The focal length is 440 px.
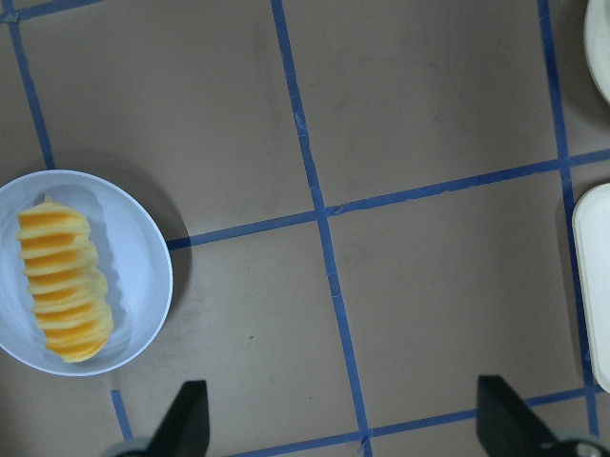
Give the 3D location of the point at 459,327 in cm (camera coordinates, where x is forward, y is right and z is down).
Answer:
(45.0, 15.2, 10.4)

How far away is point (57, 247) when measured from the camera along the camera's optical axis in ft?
1.295

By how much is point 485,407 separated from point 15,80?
0.476 m

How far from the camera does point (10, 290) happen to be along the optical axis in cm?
44.4

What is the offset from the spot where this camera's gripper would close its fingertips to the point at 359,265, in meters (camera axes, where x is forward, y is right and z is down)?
(0.281, 0.038, -0.020)

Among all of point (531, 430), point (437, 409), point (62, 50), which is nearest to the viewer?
point (531, 430)

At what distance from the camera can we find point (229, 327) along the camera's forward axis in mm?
451

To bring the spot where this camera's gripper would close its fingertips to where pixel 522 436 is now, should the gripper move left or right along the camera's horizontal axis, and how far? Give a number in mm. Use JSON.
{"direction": "right", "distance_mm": 44}

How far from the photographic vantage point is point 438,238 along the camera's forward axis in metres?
0.437

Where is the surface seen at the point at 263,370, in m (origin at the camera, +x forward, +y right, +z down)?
(0.458, -0.049, 0.151)

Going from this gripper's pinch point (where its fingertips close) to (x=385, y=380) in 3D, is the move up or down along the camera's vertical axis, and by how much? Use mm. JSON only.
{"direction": "down", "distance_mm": 102}

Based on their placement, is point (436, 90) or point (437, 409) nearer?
point (436, 90)

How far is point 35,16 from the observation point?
0.406m

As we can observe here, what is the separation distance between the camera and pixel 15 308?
17.55 inches

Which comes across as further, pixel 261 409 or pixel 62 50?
pixel 261 409

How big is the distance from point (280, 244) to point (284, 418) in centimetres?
18.8

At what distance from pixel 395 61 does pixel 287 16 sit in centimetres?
10.8

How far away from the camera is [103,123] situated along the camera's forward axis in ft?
1.382

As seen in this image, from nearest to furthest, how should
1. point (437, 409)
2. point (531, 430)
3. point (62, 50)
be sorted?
1. point (531, 430)
2. point (62, 50)
3. point (437, 409)

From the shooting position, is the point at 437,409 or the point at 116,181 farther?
the point at 437,409

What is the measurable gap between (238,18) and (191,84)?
75mm

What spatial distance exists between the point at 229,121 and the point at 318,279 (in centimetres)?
17.8

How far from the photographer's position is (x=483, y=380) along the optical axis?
5.57 inches

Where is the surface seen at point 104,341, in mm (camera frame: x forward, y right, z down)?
(426, -200, 112)

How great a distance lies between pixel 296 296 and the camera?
0.446m

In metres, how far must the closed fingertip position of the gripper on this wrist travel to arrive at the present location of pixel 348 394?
0.325

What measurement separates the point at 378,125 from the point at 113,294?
0.314 meters
